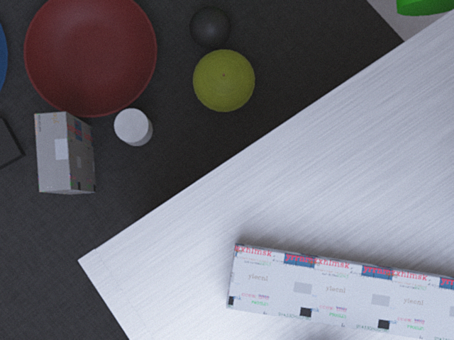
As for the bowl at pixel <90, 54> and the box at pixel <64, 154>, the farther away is the bowl.
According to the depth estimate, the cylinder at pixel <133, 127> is 95.7 centimetres from the camera.
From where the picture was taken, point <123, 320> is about 58.0 centimetres away.
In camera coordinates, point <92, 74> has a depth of 101.3 centimetres.
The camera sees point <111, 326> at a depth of 99.8 centimetres.
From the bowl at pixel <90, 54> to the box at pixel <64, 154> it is 21.8 centimetres.
